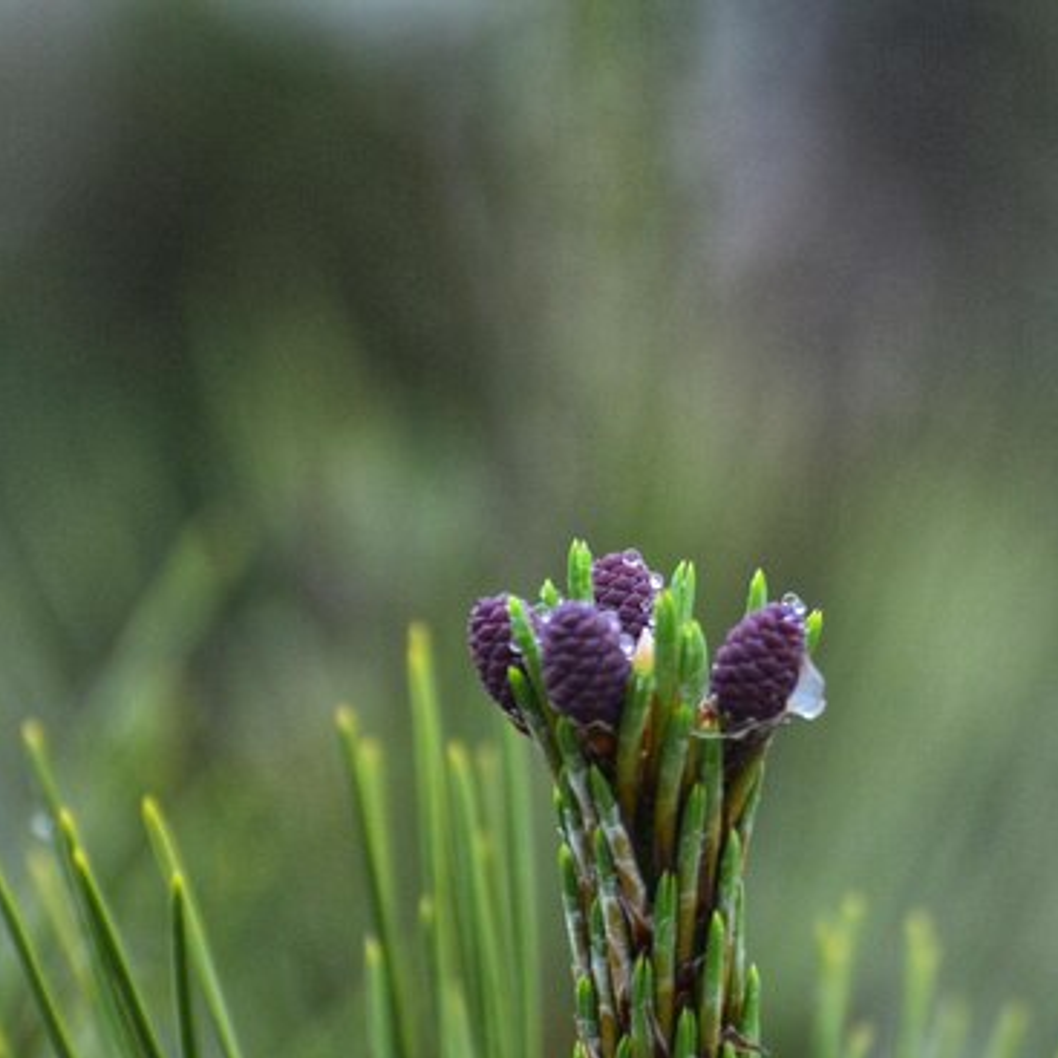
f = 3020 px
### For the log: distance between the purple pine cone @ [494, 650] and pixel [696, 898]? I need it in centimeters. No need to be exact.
approximately 3cm

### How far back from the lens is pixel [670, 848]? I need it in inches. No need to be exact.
approximately 11in

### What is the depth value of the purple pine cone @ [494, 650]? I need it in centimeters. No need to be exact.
approximately 28cm

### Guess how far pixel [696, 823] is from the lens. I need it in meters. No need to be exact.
approximately 0.28m

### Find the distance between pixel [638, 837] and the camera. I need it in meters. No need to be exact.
approximately 0.28m

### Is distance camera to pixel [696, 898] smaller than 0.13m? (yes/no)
no

